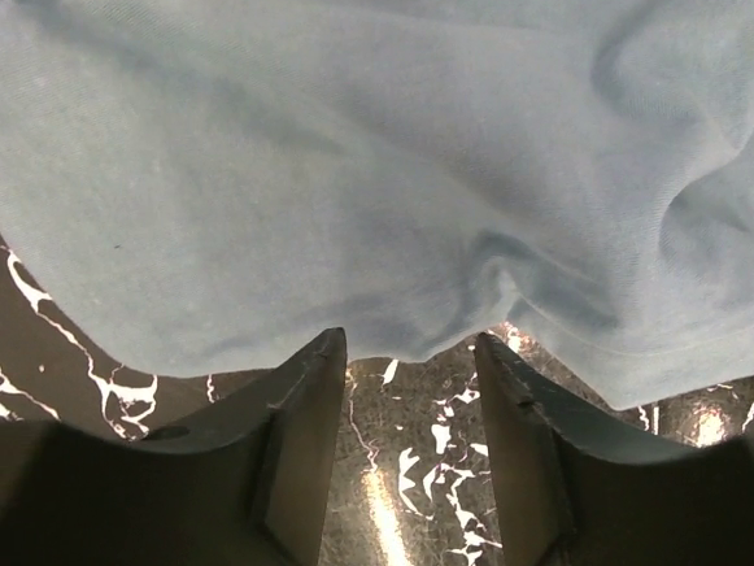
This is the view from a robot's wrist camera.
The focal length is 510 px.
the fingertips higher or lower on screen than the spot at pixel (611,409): Higher
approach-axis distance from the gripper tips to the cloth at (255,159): 5.2 cm
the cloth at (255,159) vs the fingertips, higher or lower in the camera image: Higher
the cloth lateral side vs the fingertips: Left
